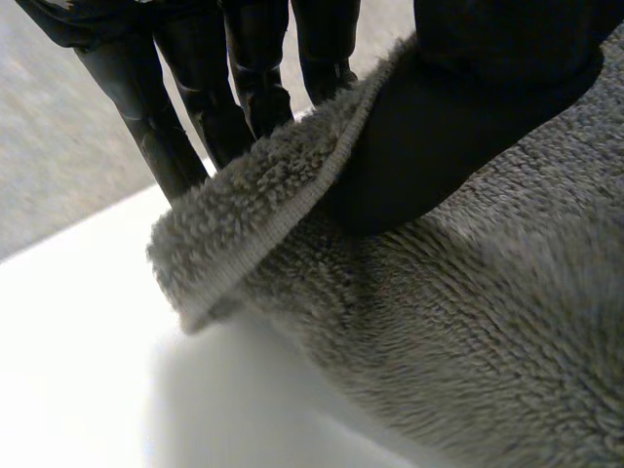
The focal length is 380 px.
Which is the more distant of the spot at pixel [10, 106] and the spot at pixel [34, 278]? Answer: spot at pixel [10, 106]
what is distance between the spot at pixel [22, 253] and the spot at pixel [297, 85]
In centimeters, please. Leave out the unit. Answer: 46.2
Of the spot at pixel [297, 85] and the spot at pixel [22, 253], which has the smaller depth? Answer: spot at pixel [22, 253]
The spot at pixel [82, 215] — depth (centimeters)? Leave out the unit. Answer: 47.8
Any idea how far the spot at pixel [34, 278] is from the spot at pixel [40, 238] (centimeters)? Leave out the unit. Answer: 13.1
